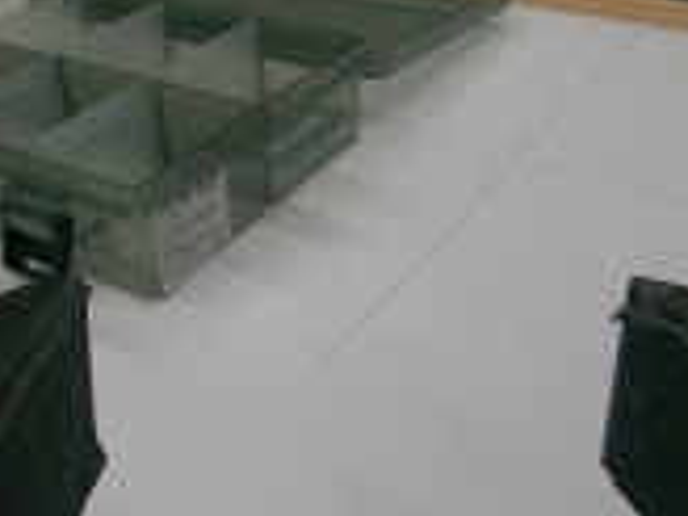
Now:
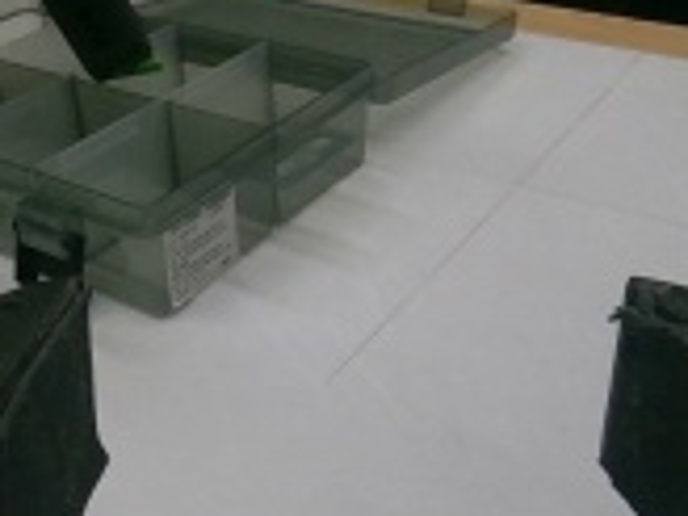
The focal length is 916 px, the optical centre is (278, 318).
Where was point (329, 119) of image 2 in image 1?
[321, 96]
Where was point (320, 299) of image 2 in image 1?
[314, 281]
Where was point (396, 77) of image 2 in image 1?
[390, 52]
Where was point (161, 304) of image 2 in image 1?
[151, 287]
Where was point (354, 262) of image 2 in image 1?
[348, 242]
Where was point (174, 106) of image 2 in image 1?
[162, 85]
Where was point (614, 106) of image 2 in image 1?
[612, 81]
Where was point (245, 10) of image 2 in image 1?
out of view
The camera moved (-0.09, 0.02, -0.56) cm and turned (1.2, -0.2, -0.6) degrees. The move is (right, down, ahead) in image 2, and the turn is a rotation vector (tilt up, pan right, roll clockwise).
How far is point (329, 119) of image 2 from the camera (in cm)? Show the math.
Same point in image 1: (321, 96)
Lens distortion: small
Corrected for the turn = (321, 96) rotated by (-1.2, 0.2, 0.6) degrees = (326, 117)
Disparity in x = 326 - 329 = -3 px, too small to triangulate
Depth ≈ 32.1 cm
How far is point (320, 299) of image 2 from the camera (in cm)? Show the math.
Same point in image 1: (314, 281)
Lens distortion: small
Corrected for the turn = (314, 281) rotated by (-1.2, 0.2, 0.6) degrees = (317, 301)
Disparity in x = 317 - 320 = -3 px, too small to triangulate
Depth ≈ 29.3 cm
